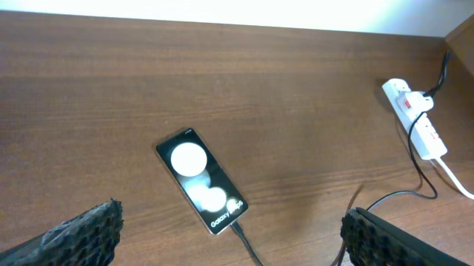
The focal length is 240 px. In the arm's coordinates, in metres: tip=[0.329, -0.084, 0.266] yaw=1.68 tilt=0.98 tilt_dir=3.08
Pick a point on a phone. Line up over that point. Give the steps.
Phone: pixel (215, 196)
Where the gripper would land: (187, 251)
Offset right in the picture ≈ 0.034 m
Offset up in the picture ≈ 0.077 m
Picture right, in the arm's axes = (cos(yaw), sin(yaw)) = (cos(1.68), sin(1.68)) = (-0.109, 0.994)
Picture up, in the arm's axes = (-sin(yaw), cos(yaw)) = (-0.994, -0.109)
Move = offset right * picture right + offset up * picture up = 0.034 * (-0.109, 0.994) + 0.077 * (-0.994, -0.109) = (-0.080, 0.025) m
Target = tip + move = (0.329, -0.084) + (-0.080, 0.025) = (0.249, -0.059) m
Distance to move = sqrt((-0.080)^2 + 0.025^2) = 0.084 m
Lined up before the move (within 0.02 m)? 0.084 >= 0.02, so no
